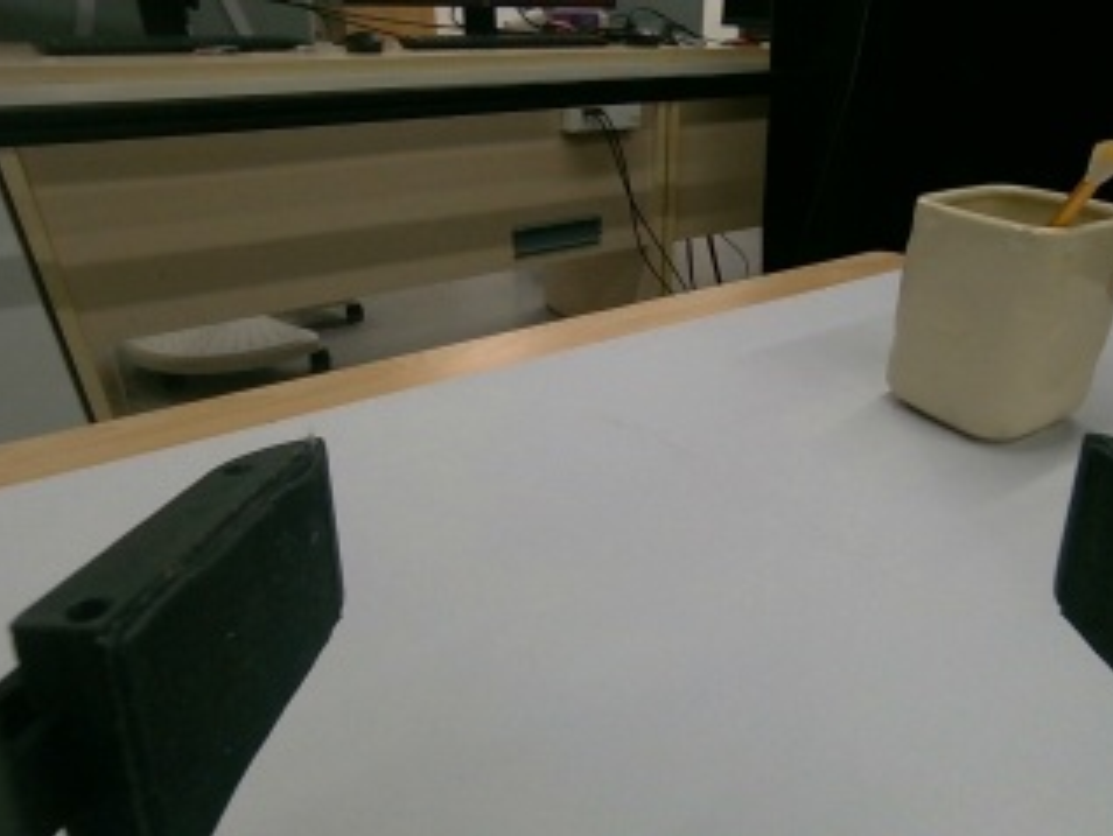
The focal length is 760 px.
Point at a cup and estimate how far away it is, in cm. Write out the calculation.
Position in the image: (1009, 281)
Edge pixels: (901, 290), (1106, 334)
Size in the image = √((1106 − 901)² + (334 − 290)²) = 210 px
True size ≈ 9.7 cm
Distance = focal length × true size / size in the image = 760 × 9.7 / 210 = 35.1 cm
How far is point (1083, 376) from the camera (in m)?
0.37
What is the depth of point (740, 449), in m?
0.37
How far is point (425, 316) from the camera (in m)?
2.08
